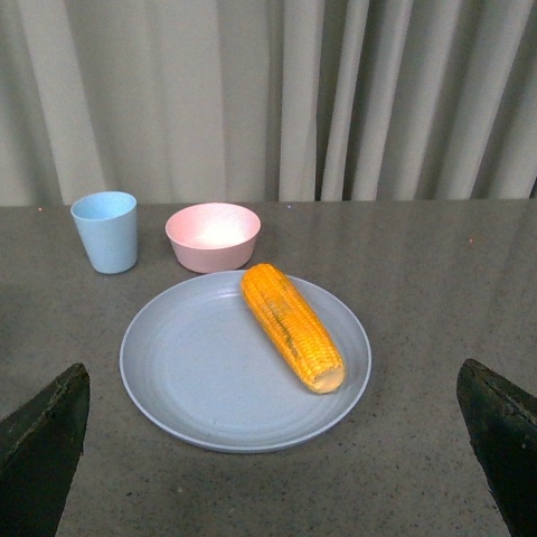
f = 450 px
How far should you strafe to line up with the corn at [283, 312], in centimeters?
3.5 centimeters right
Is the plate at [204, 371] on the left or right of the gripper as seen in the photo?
left
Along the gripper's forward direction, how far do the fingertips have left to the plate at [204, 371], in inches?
9.2 inches
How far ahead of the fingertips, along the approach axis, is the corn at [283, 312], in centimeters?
26.1 centimeters
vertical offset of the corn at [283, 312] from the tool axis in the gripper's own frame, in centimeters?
16.6 centimeters down
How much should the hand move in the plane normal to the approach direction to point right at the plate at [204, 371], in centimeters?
3.7 centimeters left / 21.4 centimeters down
